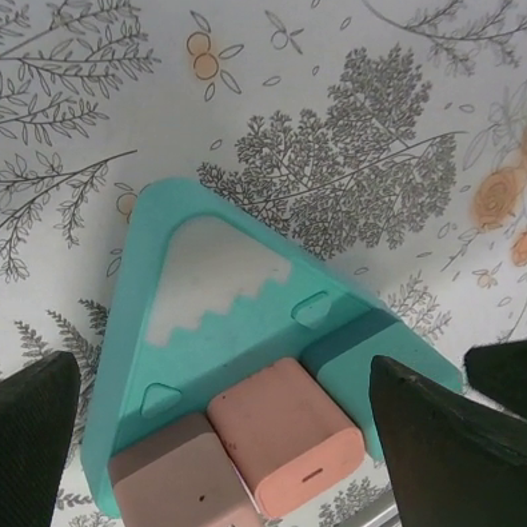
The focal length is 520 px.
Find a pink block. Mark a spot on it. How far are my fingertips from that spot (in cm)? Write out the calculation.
Where the fingertips would meet: at (222, 364), depth ≈ 14.9 cm
Pink block: at (290, 440), depth ≈ 17.5 cm
Forward = object depth − fingertip depth = 17.5 − 14.9 = 2.6 cm
Right of the fingertips ≈ 2.3 cm
Down from the fingertips ≈ 2.9 cm
Total distance = √(forward² + right² + down²) = √(2.6² + 2.3² + 2.9²) = 4.5 cm
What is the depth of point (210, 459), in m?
0.18
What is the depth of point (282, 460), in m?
0.17
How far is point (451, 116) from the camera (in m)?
0.24
